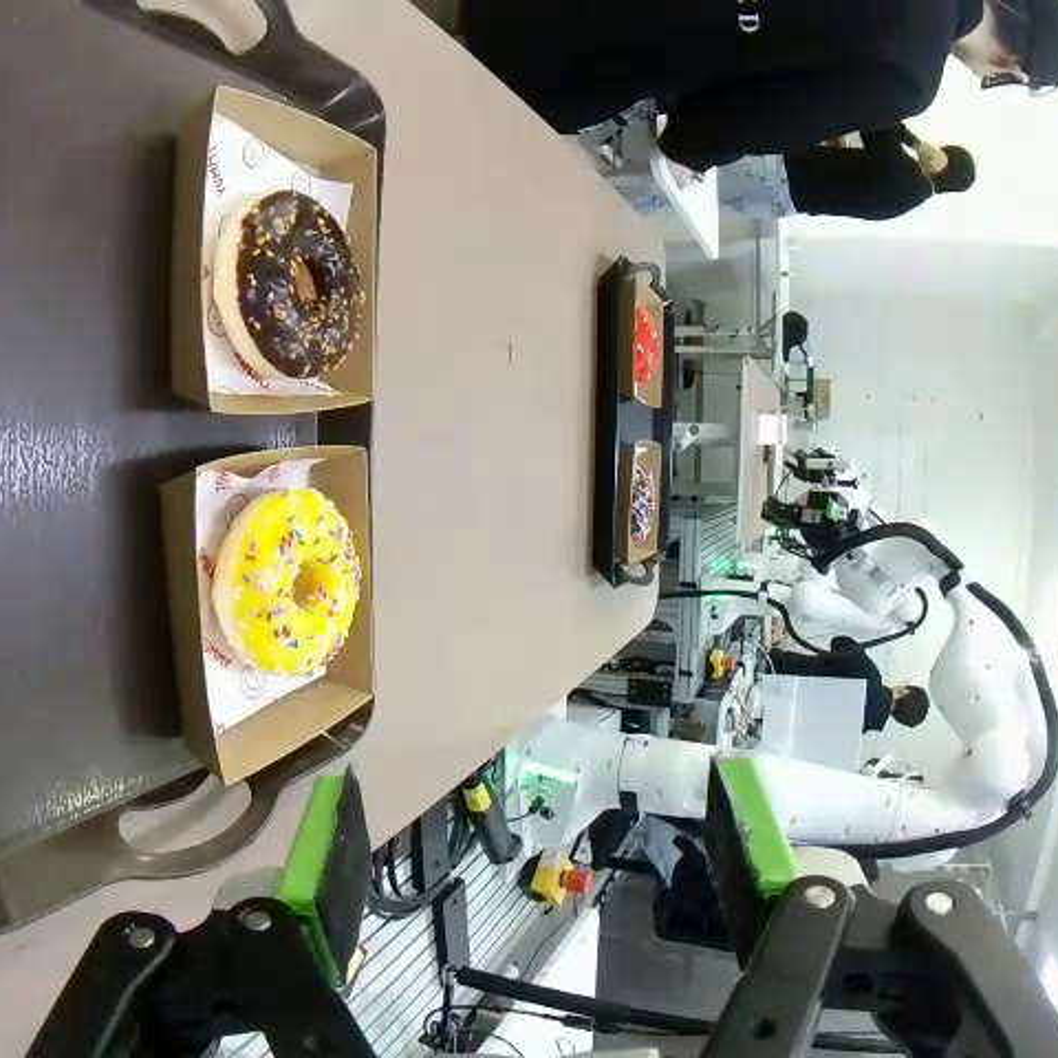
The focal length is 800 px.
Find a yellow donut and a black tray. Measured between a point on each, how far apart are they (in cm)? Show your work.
Yellow donut: at (287, 563), depth ≈ 36.0 cm
Black tray: at (627, 419), depth ≈ 91.4 cm
Difference across the image ≈ 25.5 cm
Depth difference = 91.4 − 36.0 = 55.4 cm
Total distance = √(difference across the image² + depth difference²) = √(25.5² + 55.4²) = 61.0 cm
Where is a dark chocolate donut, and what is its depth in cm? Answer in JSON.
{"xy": [303, 336], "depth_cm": 35.6}
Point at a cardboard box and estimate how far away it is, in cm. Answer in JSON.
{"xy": [303, 137], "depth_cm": 35.3}
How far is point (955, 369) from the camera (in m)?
4.396
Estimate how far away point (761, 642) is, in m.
3.168
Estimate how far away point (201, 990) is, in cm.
9.0
